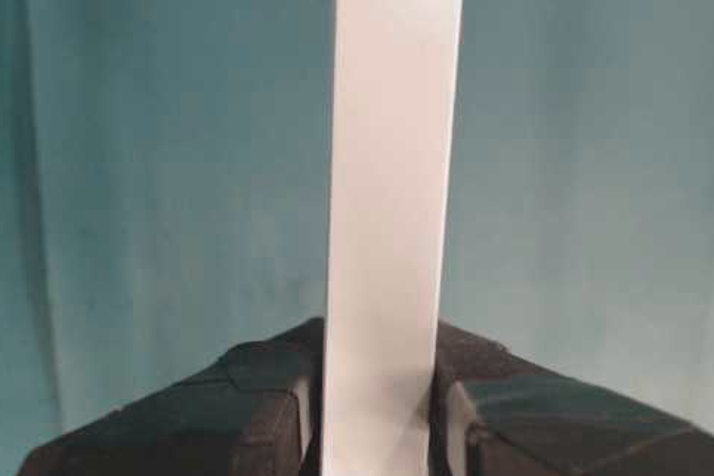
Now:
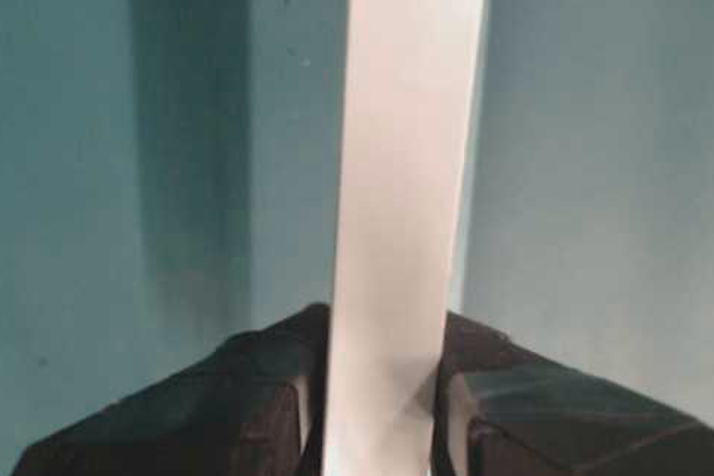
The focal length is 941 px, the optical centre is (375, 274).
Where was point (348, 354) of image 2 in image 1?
moved
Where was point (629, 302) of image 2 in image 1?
[537, 223]
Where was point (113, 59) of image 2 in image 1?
[226, 78]
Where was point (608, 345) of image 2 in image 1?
[526, 251]
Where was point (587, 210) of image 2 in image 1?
[509, 166]
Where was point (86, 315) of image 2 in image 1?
[203, 236]
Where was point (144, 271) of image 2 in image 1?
[239, 208]
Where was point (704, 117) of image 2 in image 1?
[574, 107]
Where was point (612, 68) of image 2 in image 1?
[518, 79]
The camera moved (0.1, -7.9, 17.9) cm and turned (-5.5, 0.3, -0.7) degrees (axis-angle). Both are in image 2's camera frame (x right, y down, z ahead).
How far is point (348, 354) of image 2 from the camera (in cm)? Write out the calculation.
In image 1: it moved, so can't triangulate
Estimated depth ≈ 12.3 cm
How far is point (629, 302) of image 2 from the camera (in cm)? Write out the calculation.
In image 1: (537, 223)
Lens distortion: small
Without the rotation = (537, 223) rotated by (5.5, -0.3, 0.7) degrees = (535, 134)
Parallax in y = 134 - 302 = -168 px
Pixels from centre = 134 - 274 = -140 px
Depth = (focal length × move down - pixels from centre × move ahead) / parallax = (941 × (-7.9) - (-140) × 17.9) / (-168) = (-7433.9 - (-2506)) / (-168) = -4927.9 / (-168) = 29.3 cm
